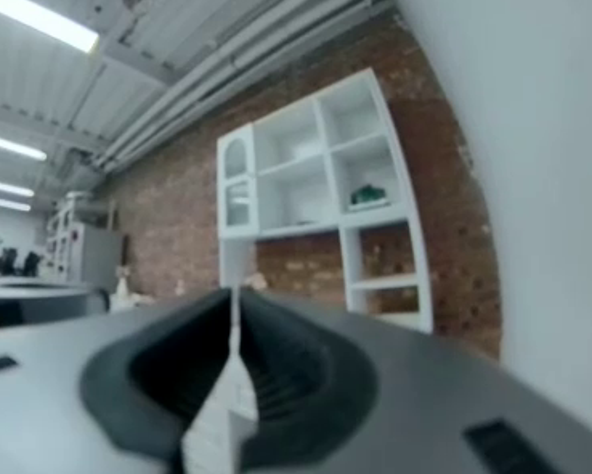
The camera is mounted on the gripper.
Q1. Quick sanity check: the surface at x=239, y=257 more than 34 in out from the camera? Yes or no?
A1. Yes

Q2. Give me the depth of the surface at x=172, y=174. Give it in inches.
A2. 86.9 in.

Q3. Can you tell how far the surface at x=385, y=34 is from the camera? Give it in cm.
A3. Depth: 118.0 cm.

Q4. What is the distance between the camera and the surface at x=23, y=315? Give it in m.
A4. Somewhere near 0.087 m.

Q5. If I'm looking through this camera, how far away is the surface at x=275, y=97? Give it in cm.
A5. 159.2 cm.

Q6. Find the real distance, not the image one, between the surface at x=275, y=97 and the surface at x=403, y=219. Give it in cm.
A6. Close to 125.7 cm.

